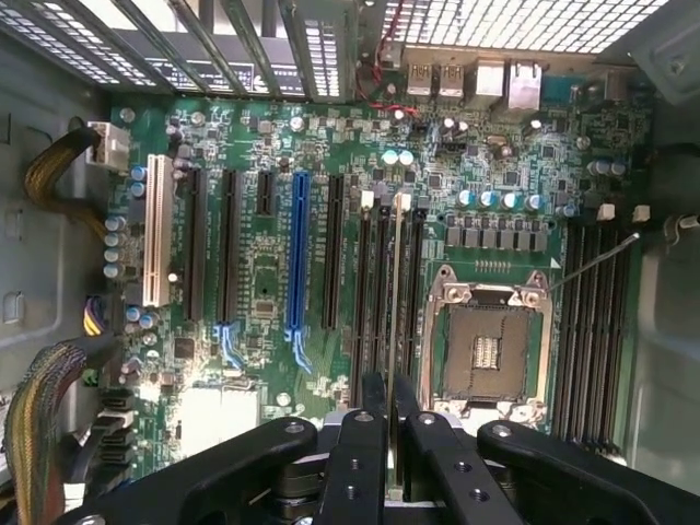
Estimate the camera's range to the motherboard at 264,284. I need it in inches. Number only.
10.1
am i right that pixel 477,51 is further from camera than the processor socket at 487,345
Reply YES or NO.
NO.
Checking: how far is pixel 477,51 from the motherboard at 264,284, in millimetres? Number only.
170
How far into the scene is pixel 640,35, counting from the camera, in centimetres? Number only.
19.2
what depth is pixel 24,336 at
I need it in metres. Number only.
0.203
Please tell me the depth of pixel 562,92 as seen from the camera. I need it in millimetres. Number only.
247
